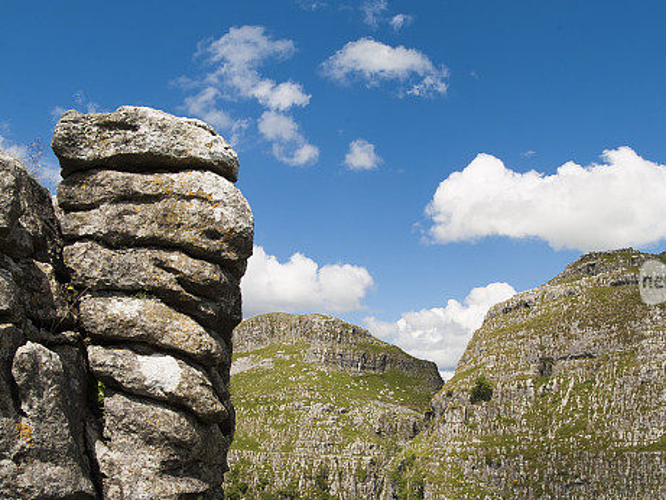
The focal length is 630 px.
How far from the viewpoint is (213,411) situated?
16.8 m

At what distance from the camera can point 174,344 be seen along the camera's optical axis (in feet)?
54.5

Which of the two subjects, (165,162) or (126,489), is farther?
(165,162)

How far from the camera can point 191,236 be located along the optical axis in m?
17.3

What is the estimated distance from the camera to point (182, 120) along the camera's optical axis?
1859 centimetres

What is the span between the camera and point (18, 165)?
14.7 m

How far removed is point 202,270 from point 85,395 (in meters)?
4.28

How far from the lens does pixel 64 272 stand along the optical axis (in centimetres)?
1712

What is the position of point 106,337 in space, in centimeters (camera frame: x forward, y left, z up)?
(1664, 586, -229)

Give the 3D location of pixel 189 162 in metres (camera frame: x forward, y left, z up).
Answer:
(18.25, 4.02, 2.44)

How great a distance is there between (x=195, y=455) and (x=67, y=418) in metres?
3.60

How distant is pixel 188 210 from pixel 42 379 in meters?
5.60

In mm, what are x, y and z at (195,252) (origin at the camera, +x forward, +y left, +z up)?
(17438, 3722, -84)

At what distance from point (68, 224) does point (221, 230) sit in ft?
13.4

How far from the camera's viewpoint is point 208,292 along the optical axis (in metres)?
17.5

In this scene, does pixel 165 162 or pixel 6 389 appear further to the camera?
pixel 165 162

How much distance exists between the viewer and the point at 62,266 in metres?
17.1

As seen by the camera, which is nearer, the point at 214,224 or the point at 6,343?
the point at 6,343

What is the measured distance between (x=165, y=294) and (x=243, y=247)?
2.47m

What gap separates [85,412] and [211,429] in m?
3.41

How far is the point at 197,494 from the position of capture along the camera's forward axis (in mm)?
17524
